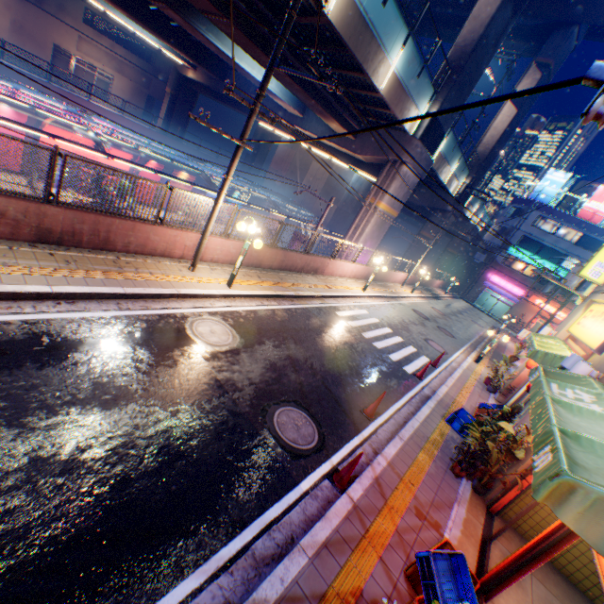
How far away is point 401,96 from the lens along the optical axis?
16.4 meters

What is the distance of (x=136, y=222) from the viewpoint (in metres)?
8.38

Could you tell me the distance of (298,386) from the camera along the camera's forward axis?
7.65m

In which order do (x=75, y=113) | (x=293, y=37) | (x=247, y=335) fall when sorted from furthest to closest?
1. (x=75, y=113)
2. (x=293, y=37)
3. (x=247, y=335)

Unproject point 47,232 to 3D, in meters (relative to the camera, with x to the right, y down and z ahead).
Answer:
(-5.97, -1.63, 7.09)

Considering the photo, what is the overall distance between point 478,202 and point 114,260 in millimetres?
41981

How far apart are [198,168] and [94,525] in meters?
23.0

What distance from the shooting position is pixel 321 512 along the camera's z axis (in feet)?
16.4

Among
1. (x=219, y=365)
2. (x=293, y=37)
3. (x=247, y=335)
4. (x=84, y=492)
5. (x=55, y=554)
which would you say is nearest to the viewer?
(x=55, y=554)

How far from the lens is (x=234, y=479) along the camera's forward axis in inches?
188

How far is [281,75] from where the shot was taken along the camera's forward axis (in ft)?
50.8

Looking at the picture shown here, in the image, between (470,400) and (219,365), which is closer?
(219,365)

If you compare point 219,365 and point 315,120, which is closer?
point 219,365

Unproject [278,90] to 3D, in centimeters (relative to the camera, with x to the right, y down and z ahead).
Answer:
(-160, -1470, 2095)

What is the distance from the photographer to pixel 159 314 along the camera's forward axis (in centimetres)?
743

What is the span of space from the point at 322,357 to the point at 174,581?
261 inches

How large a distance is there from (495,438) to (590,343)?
3923mm

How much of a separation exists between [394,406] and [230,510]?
6052mm

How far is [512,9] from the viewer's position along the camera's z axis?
17453 mm

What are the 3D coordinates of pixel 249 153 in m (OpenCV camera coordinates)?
(-8.24, -23.39, 47.53)

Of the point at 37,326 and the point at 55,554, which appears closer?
the point at 55,554

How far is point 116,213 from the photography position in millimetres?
7852

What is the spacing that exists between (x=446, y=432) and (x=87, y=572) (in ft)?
28.3
